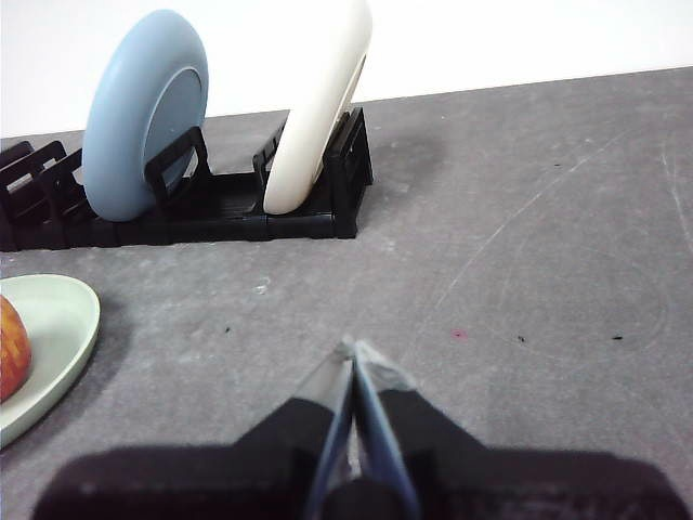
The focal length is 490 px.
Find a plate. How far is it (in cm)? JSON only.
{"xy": [149, 98], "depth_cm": 38.5}
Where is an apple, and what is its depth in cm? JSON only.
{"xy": [15, 351], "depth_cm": 30.5}
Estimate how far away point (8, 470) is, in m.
0.27
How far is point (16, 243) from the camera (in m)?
0.49
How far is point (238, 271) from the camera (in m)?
0.41
